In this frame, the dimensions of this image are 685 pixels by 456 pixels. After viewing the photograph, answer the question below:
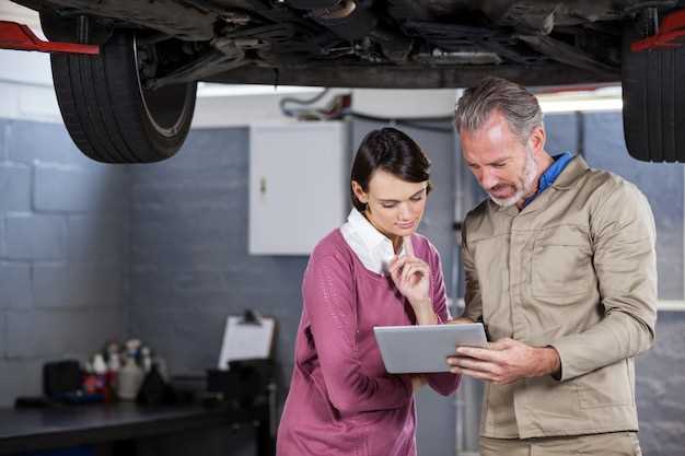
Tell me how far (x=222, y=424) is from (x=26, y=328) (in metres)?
1.11

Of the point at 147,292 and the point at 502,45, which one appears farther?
the point at 147,292

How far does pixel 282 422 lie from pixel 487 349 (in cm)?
71

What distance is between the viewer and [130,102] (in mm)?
3156

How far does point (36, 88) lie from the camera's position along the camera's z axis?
19.3 ft

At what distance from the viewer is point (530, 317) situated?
254cm

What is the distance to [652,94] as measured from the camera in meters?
2.98

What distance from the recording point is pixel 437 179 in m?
5.92

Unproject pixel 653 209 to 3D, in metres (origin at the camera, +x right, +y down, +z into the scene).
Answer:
(1.45, -0.09, 5.32)

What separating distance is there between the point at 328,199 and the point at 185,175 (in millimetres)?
981

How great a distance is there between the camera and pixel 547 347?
94.7 inches

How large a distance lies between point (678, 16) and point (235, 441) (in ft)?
13.3

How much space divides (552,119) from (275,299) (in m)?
1.80

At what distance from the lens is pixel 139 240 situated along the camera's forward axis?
21.7ft

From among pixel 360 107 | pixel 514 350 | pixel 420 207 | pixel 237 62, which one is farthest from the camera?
pixel 360 107

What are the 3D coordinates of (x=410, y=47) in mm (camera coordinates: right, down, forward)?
(195, -514, 3260)

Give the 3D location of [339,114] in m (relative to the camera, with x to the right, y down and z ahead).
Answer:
(-0.01, -0.60, 6.02)

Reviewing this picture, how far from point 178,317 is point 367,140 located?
12.6ft

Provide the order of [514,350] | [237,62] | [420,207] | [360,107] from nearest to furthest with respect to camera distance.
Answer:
[514,350] < [420,207] < [237,62] < [360,107]

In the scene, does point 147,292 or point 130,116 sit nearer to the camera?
point 130,116

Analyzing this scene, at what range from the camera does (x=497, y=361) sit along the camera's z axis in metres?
2.37

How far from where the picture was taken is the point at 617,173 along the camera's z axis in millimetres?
5367

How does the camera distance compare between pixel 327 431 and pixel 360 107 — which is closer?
pixel 327 431
